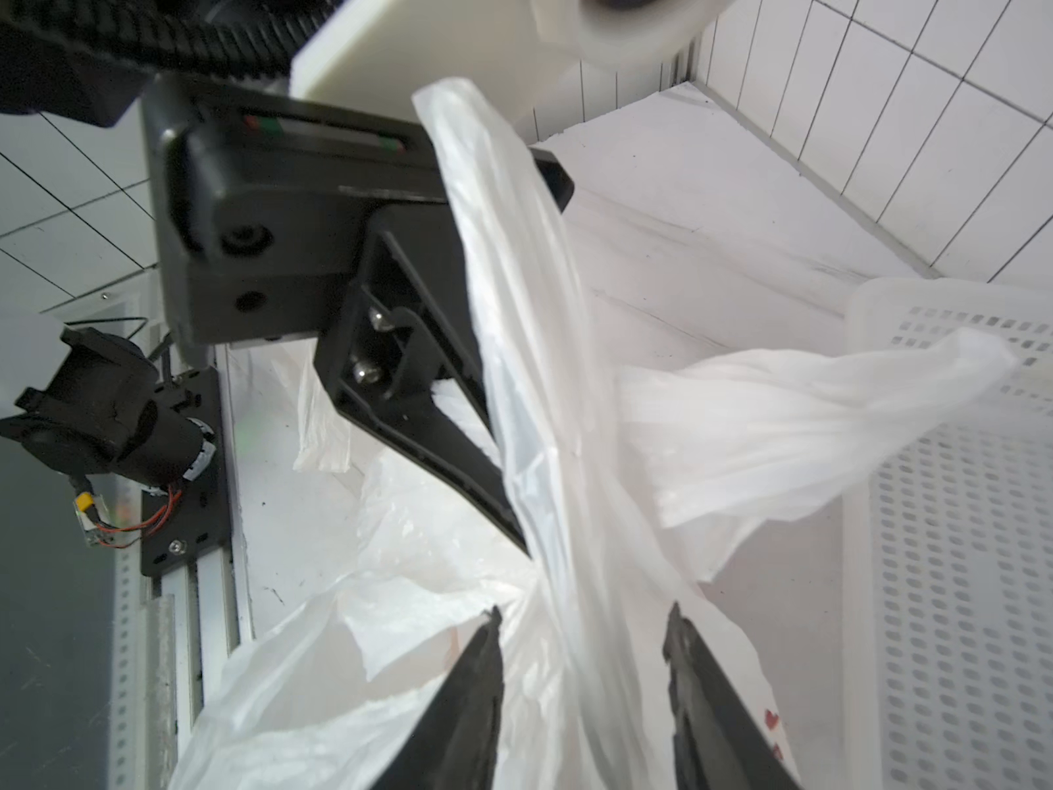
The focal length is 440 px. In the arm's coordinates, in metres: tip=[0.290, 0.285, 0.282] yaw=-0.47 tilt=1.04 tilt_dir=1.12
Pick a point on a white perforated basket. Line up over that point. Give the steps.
White perforated basket: pixel (1040, 530)
Going straight down, the gripper lands at: (585, 646)
Error right in the picture: about 0.354 m
Error up in the picture: about 0.099 m
Picture right, in the arm's axes = (cos(yaw), sin(yaw)) = (cos(-0.47), sin(-0.47)) = (0.892, -0.453)
Picture up, in the arm's axes = (-sin(yaw), cos(yaw)) = (0.453, 0.892)
Move = error right * picture right + error up * picture up = 0.354 * (0.892, -0.453) + 0.099 * (0.453, 0.892) = (0.361, -0.072) m
Target = tip + move = (0.290, 0.285) + (0.361, -0.072) = (0.651, 0.213) m
Length of the move = sqrt(0.361^2 + (-0.072)^2) = 0.368 m
Lined up before moving (within 0.02 m)? 0.368 >= 0.02, so no
